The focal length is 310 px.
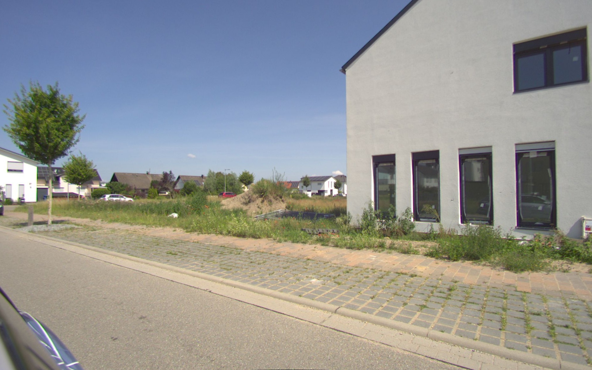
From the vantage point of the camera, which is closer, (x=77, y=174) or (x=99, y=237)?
(x=99, y=237)

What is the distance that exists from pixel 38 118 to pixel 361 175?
1233 centimetres

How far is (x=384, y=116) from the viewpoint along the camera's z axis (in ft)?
35.5

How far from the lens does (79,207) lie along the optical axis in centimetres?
2333

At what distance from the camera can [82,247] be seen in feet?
26.0

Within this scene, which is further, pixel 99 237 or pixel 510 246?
pixel 99 237

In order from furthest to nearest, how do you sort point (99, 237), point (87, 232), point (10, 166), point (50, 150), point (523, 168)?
point (10, 166) → point (50, 150) → point (87, 232) → point (99, 237) → point (523, 168)

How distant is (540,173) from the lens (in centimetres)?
1170

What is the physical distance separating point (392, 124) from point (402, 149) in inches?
36.8

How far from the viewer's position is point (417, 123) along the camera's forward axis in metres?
10.1

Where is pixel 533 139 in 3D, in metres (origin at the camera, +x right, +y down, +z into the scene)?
(6.52, -1.16, 8.30)

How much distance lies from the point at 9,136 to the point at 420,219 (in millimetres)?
15458

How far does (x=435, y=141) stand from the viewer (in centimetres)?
975

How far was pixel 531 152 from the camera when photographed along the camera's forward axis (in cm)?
846

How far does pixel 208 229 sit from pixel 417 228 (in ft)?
22.7

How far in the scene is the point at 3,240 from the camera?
9843 millimetres

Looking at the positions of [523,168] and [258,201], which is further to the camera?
[258,201]

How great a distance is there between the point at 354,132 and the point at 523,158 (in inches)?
205

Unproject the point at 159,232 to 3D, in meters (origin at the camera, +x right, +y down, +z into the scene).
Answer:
(-4.59, 1.63, 10.68)

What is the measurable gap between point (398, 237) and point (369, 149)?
324 cm

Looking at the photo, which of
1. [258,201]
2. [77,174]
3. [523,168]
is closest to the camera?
[523,168]

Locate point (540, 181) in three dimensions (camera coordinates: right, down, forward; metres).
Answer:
(9.46, -0.10, 11.67)

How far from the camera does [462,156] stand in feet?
31.0
